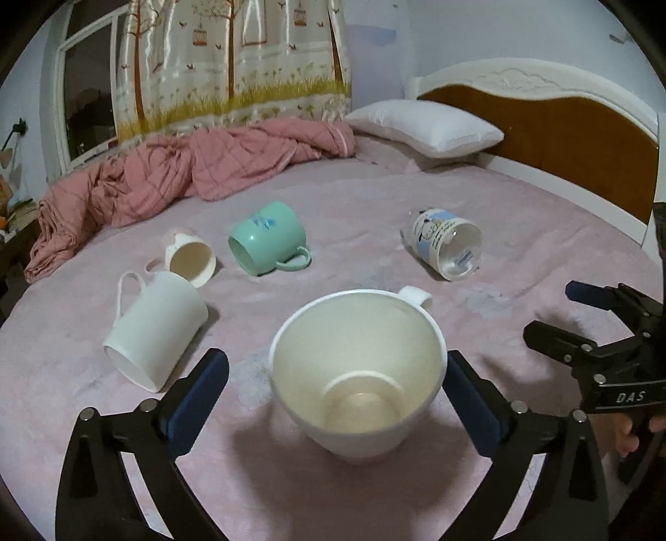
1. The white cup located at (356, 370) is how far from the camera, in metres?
It's 0.147 metres away.
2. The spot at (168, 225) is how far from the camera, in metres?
It's 0.620 metres away.
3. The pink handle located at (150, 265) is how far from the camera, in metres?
It's 0.344 metres away.
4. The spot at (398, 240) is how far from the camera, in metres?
It's 0.417 metres away.
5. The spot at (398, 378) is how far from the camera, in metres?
It's 0.136 metres away.
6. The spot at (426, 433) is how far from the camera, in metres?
It's 0.154 metres away.
